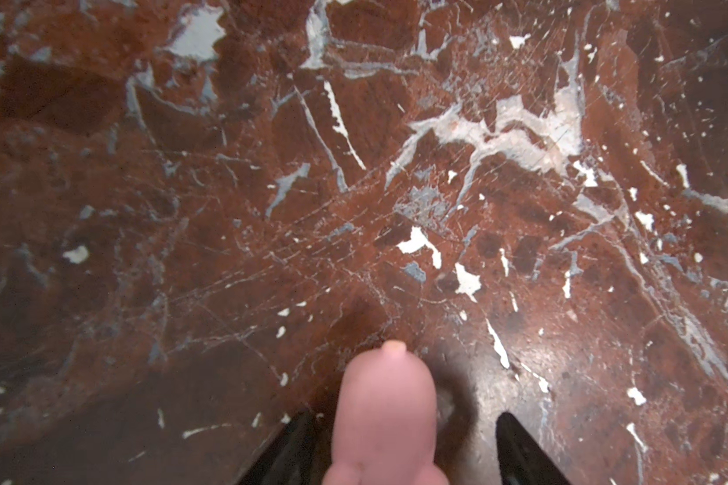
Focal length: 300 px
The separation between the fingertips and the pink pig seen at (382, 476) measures 2 cm.
